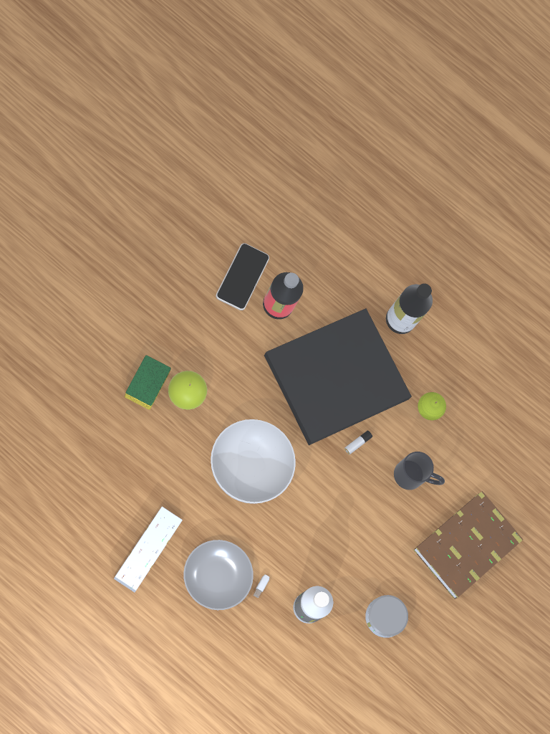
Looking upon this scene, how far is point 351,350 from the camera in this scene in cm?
323.7

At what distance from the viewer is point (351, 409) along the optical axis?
3.200m

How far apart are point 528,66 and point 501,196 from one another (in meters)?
0.348

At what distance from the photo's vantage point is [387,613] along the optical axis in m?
3.088

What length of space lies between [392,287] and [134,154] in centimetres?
64.2

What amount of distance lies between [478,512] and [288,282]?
0.641 metres

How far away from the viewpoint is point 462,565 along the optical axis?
3.154 metres

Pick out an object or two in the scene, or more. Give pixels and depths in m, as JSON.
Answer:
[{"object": "bowl", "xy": [253, 461], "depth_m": 3.159}]

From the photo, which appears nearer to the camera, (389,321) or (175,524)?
(175,524)

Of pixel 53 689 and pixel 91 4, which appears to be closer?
pixel 53 689

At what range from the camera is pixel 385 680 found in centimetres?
308.4

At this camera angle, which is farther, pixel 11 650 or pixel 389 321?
pixel 389 321

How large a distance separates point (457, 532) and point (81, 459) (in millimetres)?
808

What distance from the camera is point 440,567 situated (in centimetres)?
314.5

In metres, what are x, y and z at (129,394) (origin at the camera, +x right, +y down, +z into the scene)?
(-0.304, 0.058, 3.118)

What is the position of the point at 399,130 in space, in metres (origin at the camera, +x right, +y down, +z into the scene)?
(0.286, -0.545, 3.437)

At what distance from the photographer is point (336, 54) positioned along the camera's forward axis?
136.35 inches

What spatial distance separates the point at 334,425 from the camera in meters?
3.184
